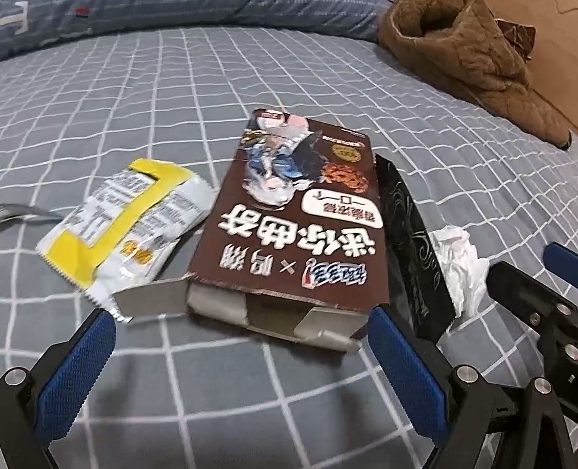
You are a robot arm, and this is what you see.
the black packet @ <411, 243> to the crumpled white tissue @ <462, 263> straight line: 43 mm.
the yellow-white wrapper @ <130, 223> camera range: 168 mm.
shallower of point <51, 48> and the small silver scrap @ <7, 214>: The small silver scrap @ <7, 214>.
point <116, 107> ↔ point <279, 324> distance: 313 mm.
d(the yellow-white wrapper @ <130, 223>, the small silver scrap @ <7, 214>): 102 mm.
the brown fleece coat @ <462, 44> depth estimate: 449 mm.
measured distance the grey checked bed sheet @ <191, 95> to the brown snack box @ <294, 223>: 275 mm.
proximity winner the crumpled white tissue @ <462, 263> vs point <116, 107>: The crumpled white tissue @ <462, 263>.
